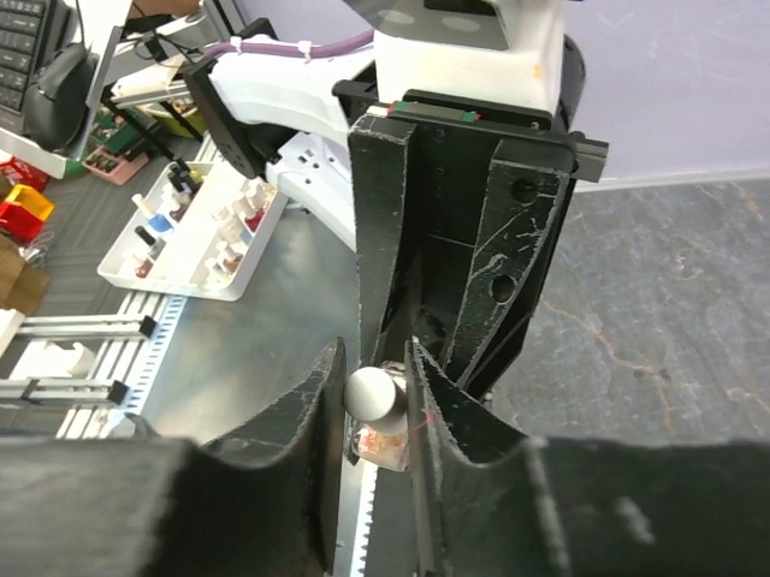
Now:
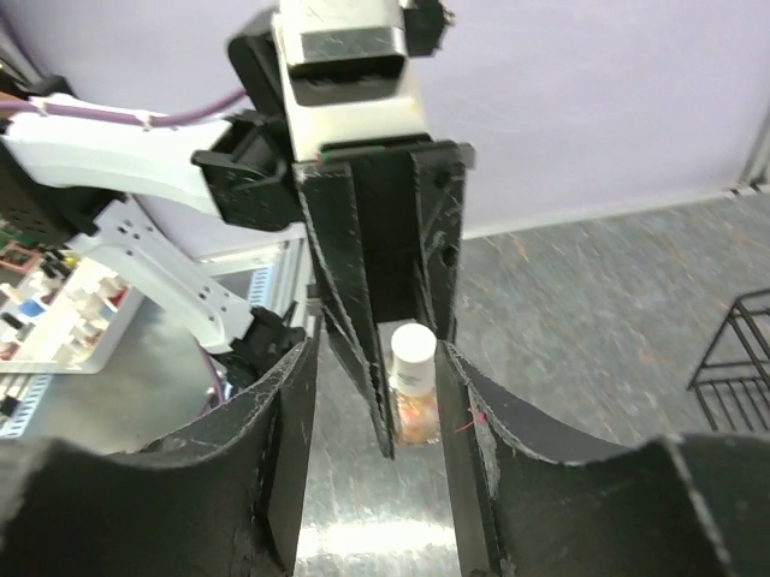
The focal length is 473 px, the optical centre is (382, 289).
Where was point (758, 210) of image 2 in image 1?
out of view
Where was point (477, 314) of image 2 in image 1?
[697, 280]
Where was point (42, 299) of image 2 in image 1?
[171, 215]
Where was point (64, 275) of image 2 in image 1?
[191, 190]
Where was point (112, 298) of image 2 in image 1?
[248, 221]
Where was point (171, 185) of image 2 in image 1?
moved
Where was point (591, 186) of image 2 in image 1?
out of view
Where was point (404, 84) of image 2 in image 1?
moved
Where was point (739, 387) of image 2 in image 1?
out of view
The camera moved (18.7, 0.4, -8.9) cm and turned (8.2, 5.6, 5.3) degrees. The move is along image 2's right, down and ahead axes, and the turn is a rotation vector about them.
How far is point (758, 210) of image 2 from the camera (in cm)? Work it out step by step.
Same point in image 1: out of view, so can't triangulate
Depth ~ 68.5 cm
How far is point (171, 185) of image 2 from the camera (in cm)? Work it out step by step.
Same point in image 1: it moved, so can't triangulate
Depth ~ 34.7 cm
